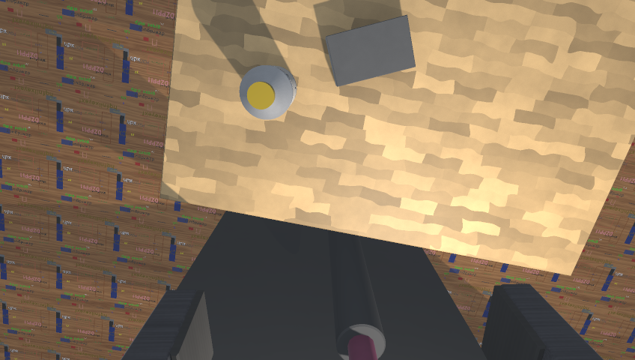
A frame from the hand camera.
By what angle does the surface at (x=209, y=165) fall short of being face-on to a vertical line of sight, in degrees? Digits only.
0

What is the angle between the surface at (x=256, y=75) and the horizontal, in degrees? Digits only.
57

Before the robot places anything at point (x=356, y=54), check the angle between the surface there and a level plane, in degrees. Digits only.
0

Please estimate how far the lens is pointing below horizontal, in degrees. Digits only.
73

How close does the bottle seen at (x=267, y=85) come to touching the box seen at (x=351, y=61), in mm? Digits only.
57

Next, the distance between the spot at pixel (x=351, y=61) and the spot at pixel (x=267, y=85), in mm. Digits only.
153

